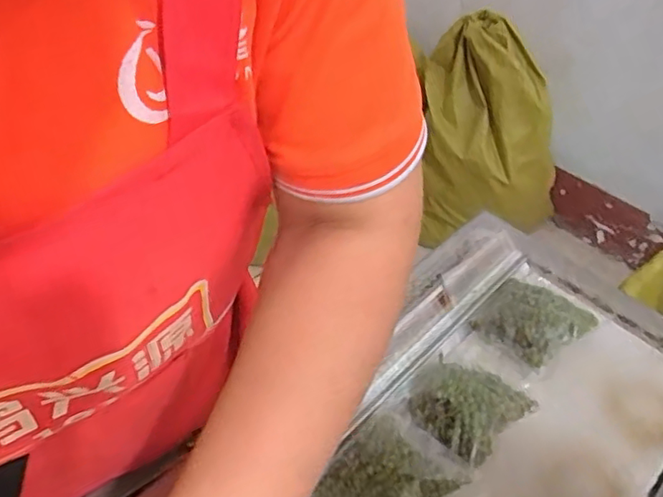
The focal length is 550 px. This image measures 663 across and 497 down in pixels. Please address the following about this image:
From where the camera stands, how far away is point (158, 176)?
19.6cm

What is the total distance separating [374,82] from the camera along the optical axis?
0.803ft

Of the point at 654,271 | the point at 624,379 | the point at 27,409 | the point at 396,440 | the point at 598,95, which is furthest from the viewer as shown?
the point at 598,95

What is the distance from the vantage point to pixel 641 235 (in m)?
1.589

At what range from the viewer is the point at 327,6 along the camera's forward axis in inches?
8.22

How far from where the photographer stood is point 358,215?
10.78 inches

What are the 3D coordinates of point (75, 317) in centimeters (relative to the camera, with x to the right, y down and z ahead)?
(-9.7, 2.5, 21.2)

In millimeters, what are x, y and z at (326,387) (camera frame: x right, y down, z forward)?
(-2, 63, 267)

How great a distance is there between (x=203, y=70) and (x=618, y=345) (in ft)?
1.476

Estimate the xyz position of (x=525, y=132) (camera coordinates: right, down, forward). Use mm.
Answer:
(472, -290, 1335)

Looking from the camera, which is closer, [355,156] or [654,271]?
[355,156]

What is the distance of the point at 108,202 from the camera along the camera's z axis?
0.625 feet

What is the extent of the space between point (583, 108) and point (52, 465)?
159.4 centimetres

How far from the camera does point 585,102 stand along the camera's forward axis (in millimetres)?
1558

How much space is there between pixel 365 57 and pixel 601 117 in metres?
1.516

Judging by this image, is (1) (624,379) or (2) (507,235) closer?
(1) (624,379)

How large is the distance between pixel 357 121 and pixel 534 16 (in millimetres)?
1613

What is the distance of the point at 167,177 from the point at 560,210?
172.8 centimetres

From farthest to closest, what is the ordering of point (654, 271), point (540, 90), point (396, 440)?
1. point (540, 90)
2. point (654, 271)
3. point (396, 440)

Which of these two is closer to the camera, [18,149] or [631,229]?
[18,149]

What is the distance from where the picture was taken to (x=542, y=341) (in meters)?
0.473

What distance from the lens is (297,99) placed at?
0.754 feet

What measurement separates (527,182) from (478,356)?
1.012m
